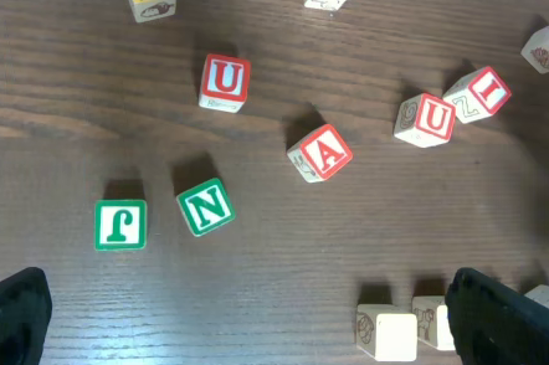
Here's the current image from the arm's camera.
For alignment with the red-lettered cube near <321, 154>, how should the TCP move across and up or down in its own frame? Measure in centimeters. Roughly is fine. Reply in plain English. To line the gripper up with the red-lettered cube near <321, 154> in its own frame, it should move 5 cm right and 5 cm down.
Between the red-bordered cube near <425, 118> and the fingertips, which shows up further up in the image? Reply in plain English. In the image, the red-bordered cube near <425, 118> appears further up.
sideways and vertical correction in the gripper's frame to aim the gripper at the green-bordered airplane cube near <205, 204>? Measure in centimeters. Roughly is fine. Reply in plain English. In the gripper's frame, pointing the fingers straight at the green-bordered airplane cube near <205, 204> calls for a shift of 2 cm left and 7 cm down.
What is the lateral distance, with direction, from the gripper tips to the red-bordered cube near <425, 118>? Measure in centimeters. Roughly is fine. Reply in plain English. I need to move sideways to line up with the red-bordered cube near <425, 118>, and the move is 13 cm right.
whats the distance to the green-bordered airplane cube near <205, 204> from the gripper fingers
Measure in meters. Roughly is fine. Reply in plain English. The gap between the jaw tips and the green-bordered airplane cube near <205, 204> is about 0.17 m.
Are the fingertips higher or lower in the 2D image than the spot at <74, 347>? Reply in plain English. In the 2D image, the fingertips appear higher than the spot at <74, 347>.
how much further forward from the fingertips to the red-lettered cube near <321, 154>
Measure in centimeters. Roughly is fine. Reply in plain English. The approach depth from the fingertips to the red-lettered cube near <321, 154> is about 18 cm.
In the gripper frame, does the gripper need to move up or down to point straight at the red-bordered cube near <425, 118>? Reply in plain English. In the gripper frame, the vertical direction toward the red-bordered cube near <425, 118> is down.
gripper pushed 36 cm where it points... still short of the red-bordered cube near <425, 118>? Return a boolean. False
